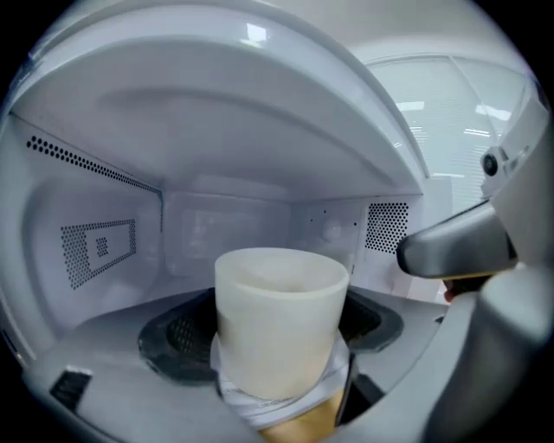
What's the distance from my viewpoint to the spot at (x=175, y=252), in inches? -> 9.1 inches
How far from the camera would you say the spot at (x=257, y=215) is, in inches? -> 11.8 inches
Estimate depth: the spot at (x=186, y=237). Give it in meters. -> 0.242 meters
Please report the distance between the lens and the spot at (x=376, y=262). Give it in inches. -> 5.2 inches
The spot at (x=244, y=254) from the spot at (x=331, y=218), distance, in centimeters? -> 15.9 centimeters
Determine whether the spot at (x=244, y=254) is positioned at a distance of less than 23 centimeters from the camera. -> yes
